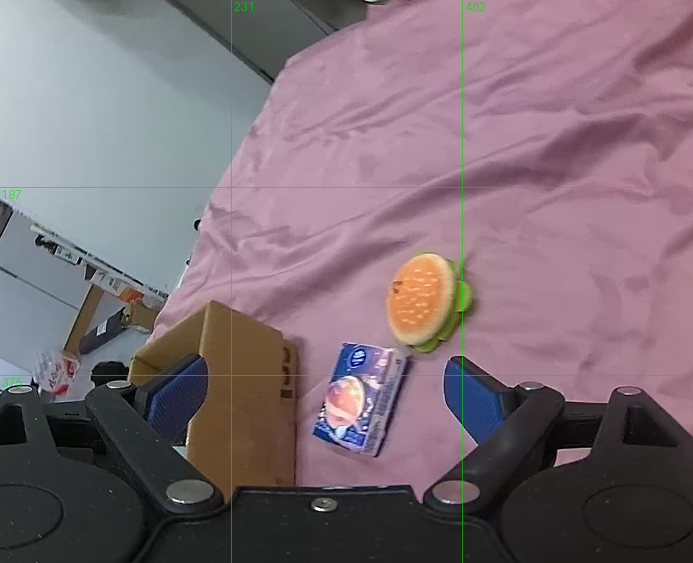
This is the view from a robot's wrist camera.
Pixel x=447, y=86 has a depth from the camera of 400 millimeters.
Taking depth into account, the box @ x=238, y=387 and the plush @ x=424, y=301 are 150 millimeters apart.
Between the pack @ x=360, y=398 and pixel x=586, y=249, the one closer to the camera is pixel x=586, y=249.
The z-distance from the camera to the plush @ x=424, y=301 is 274 millimeters.
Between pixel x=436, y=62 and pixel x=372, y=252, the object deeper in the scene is pixel x=436, y=62.
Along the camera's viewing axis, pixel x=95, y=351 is 2059 millimeters out.
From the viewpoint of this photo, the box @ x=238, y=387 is 322 millimeters away.
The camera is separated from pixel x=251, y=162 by 621 millimeters.
